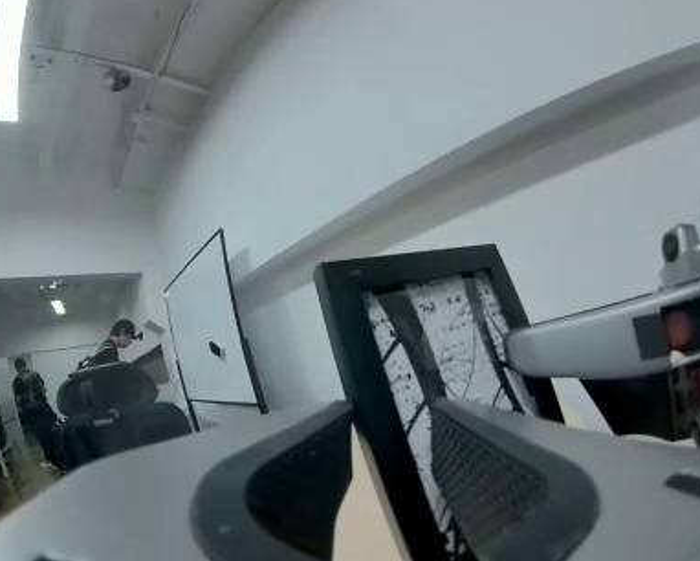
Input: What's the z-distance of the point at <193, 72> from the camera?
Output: 1.71 meters
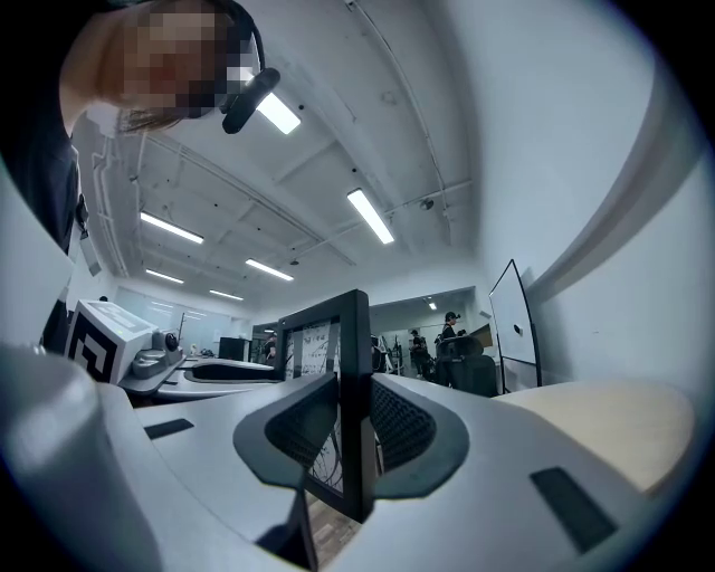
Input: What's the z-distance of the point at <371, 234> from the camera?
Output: 3.61 meters
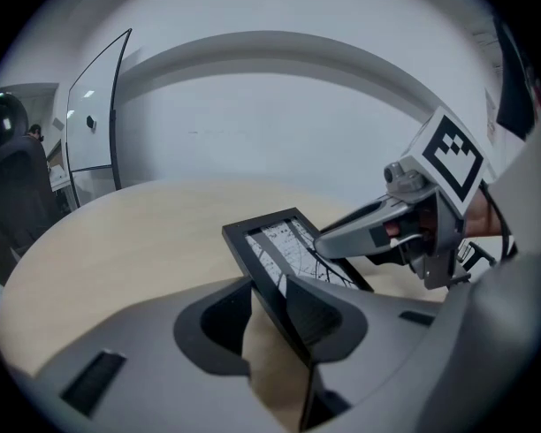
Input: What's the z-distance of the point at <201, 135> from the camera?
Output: 0.65 meters
